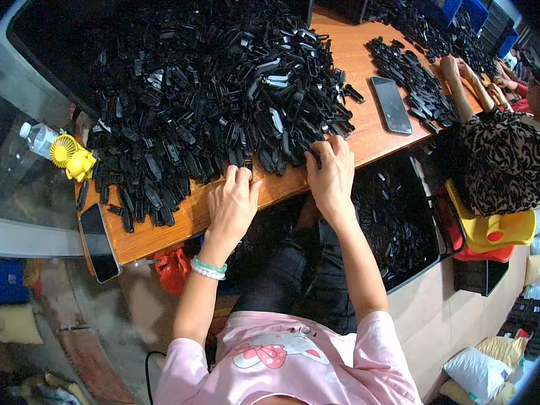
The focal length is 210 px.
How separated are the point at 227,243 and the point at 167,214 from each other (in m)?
0.134

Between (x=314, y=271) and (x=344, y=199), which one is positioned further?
(x=314, y=271)

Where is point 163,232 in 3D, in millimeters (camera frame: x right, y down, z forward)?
(-198, 56, 347)

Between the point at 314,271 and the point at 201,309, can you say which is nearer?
the point at 201,309

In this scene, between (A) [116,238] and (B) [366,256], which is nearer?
(B) [366,256]

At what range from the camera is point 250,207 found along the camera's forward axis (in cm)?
31.5

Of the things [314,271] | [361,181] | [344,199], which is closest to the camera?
[344,199]

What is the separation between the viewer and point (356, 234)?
0.296 metres

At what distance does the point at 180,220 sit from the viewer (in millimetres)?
352

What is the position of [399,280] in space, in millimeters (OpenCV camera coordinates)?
(514, 307, 657)

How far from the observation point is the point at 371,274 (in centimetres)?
29.5

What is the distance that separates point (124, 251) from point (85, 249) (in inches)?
5.02

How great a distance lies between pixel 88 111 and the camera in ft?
1.029

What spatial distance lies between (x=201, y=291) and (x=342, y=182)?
270 millimetres

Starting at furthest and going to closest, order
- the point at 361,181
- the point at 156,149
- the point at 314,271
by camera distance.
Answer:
the point at 361,181 → the point at 314,271 → the point at 156,149

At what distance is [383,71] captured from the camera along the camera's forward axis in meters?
0.412

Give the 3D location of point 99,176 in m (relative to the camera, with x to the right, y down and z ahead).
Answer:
(-0.390, -0.059, 0.352)

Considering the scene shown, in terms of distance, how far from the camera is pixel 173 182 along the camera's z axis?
1.110ft

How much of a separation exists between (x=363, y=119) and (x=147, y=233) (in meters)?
0.503

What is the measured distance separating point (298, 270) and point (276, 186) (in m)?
0.228

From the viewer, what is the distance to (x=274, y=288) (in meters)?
0.481

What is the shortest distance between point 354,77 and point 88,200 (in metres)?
0.712

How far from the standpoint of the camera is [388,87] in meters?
0.402
